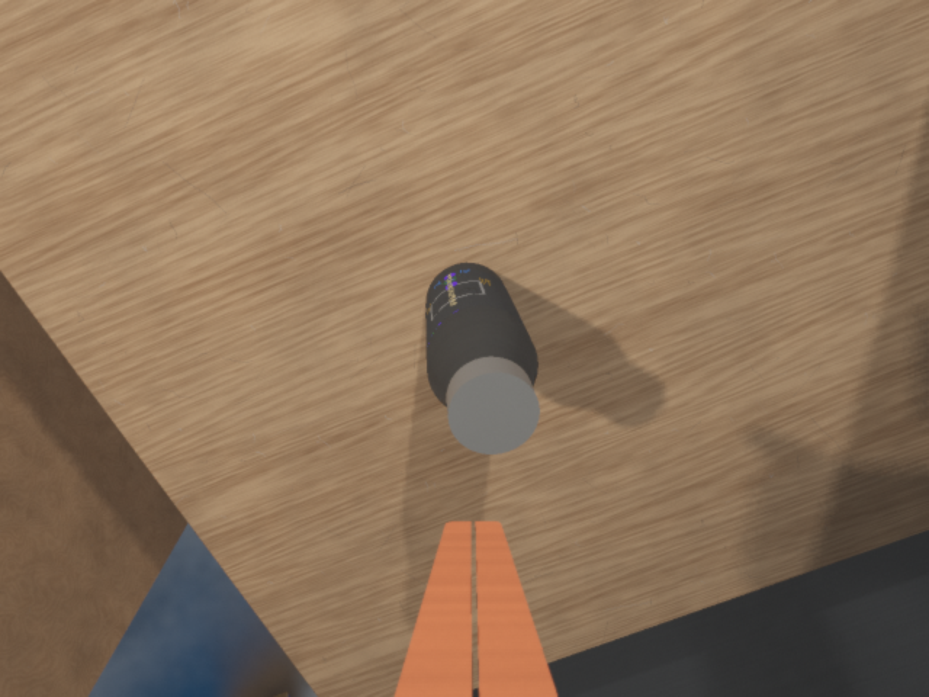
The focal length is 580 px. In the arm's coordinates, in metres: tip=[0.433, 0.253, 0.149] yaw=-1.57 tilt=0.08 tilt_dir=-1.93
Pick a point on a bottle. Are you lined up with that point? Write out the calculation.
Bottle: pixel (481, 359)
Spot straight below the gripper: (439, 258)
Offset right in the image: about 0.011 m
Offset up in the image: about -0.010 m
Image right, in the arm's axes = (cos(yaw), sin(yaw)) = (cos(-1.57), sin(-1.57)) = (0.001, -1.000)
Image up, in the arm's axes = (-sin(yaw), cos(yaw)) = (1.000, 0.001)
Move = offset right * image right + offset up * image up = 0.011 * (0.001, -1.000) + (-0.010) * (1.000, 0.001) = (-0.010, -0.011) m
Target = tip + move = (0.433, 0.253) + (-0.010, -0.011) = (0.423, 0.242) m
Length of the move = sqrt((-0.010)^2 + (-0.011)^2) = 0.015 m
Lined up (within 0.02 m)? 0.015 < 0.02, so yes
